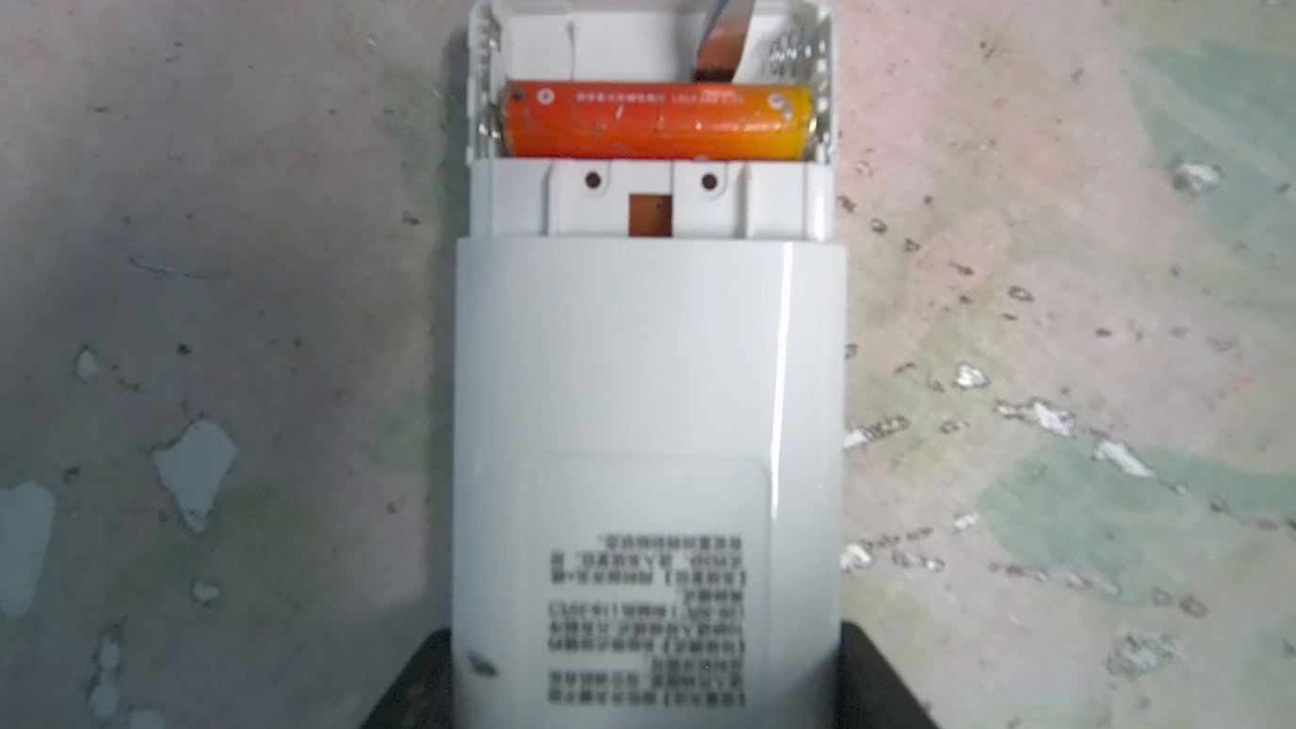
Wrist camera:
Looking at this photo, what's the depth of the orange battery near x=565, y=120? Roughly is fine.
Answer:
86 millimetres
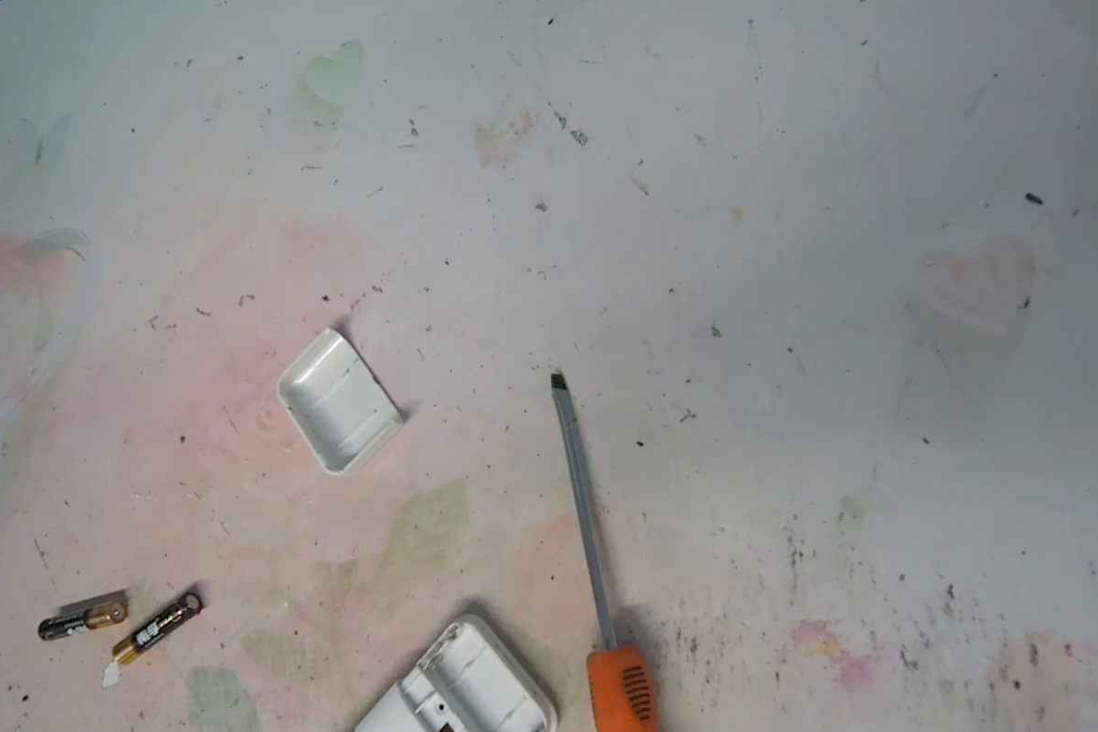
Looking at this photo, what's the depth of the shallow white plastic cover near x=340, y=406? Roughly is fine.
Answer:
278 millimetres
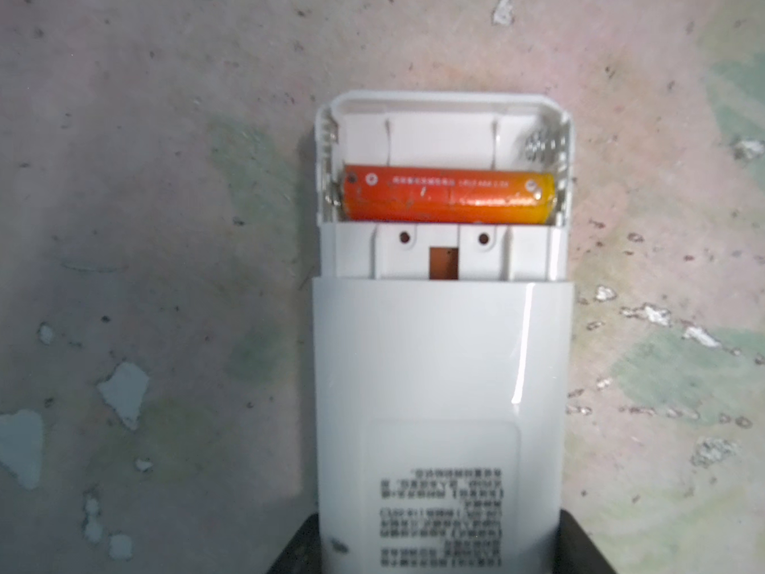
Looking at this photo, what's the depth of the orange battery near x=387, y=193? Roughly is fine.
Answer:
78 millimetres
